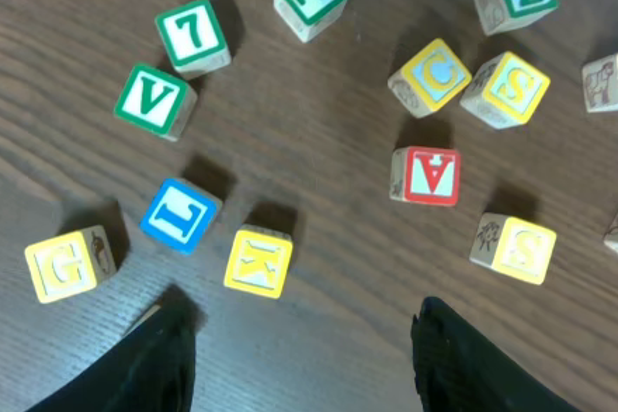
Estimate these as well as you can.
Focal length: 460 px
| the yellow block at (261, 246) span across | 3.0 cm |
